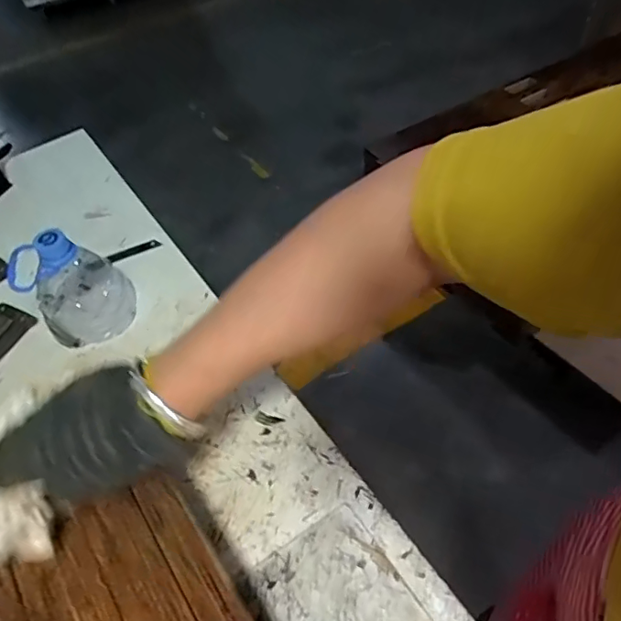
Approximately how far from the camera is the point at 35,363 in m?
0.607

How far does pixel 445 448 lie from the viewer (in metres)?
1.403

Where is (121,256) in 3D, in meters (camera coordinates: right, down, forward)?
(-0.250, -0.070, 0.719)

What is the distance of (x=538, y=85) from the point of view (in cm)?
177.4

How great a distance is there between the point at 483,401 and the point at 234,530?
1.099m

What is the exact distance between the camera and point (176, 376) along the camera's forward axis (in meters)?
0.330

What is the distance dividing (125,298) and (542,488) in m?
1.160

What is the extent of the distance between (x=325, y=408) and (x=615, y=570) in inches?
46.48

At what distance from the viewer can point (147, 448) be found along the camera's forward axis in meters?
0.345

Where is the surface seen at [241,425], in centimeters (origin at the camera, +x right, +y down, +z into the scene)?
(-6.8, 11.4, 53.0)

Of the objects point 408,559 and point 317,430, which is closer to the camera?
point 408,559

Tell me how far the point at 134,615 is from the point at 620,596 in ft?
0.905

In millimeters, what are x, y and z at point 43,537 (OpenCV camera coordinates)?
(-167, 142, 337)

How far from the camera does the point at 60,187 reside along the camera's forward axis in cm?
84.4

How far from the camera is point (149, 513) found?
0.374 metres

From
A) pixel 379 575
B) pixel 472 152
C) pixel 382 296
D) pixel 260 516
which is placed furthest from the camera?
pixel 260 516

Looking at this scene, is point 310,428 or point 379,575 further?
point 310,428

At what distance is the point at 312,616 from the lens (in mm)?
397

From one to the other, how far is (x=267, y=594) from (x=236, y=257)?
6.429ft

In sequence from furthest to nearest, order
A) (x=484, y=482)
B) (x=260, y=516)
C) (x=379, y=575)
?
(x=484, y=482) → (x=260, y=516) → (x=379, y=575)

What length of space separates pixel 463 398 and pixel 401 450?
0.216 metres

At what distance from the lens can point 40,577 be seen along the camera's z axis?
1.166ft

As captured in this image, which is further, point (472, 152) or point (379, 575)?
point (379, 575)
